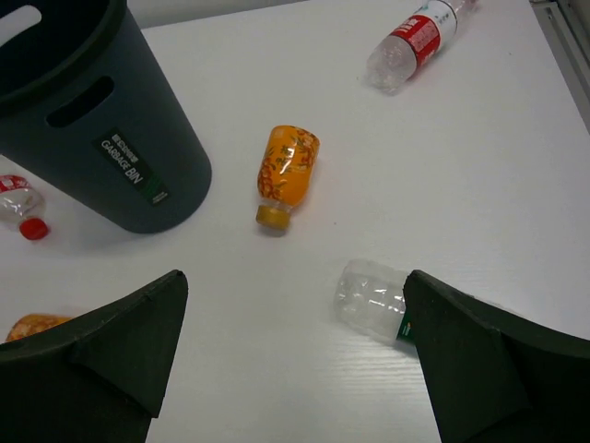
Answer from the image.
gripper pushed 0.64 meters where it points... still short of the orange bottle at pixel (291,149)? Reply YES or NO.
NO
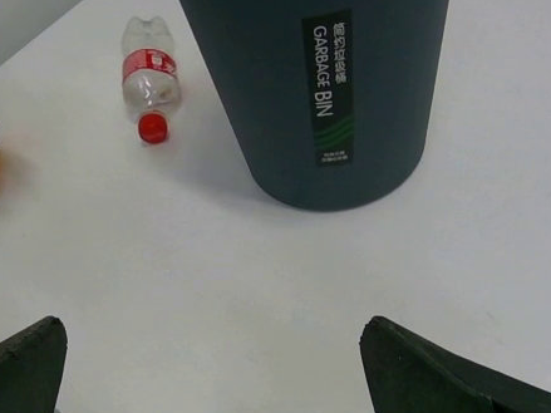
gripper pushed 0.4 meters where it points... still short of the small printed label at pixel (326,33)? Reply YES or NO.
NO
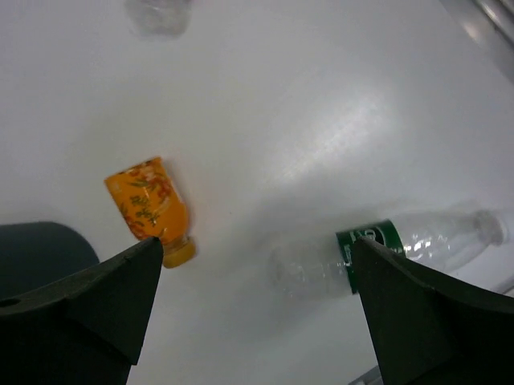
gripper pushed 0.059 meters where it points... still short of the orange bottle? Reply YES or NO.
YES
